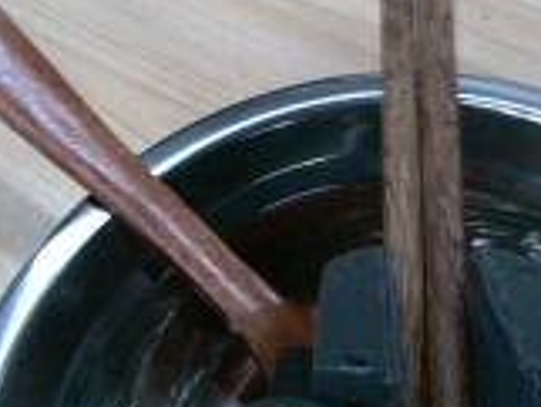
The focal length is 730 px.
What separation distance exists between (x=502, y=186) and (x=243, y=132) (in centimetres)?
4.8

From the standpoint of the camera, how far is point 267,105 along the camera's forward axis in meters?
0.139

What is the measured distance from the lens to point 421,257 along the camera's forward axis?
94 mm

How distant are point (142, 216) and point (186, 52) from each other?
0.358 ft

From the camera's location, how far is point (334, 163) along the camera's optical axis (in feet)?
0.472

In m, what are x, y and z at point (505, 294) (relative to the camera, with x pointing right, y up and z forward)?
(0.028, -0.011, 0.085)

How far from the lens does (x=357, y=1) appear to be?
225 millimetres

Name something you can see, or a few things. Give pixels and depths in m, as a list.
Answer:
- chopsticks (421,112): 0.111 m

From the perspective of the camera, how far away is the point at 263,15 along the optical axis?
0.750 ft

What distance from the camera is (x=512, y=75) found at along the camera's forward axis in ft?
0.651

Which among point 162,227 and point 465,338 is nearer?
point 465,338

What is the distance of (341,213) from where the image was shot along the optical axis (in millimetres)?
144

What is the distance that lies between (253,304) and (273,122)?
0.150 feet

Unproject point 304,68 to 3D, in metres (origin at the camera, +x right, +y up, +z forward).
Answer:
(0.010, 0.038, 0.213)

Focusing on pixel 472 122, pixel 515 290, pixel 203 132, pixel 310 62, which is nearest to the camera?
pixel 515 290

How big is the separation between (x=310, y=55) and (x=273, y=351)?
0.431 feet

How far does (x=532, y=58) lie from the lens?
0.201 meters

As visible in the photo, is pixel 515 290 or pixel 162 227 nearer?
pixel 515 290
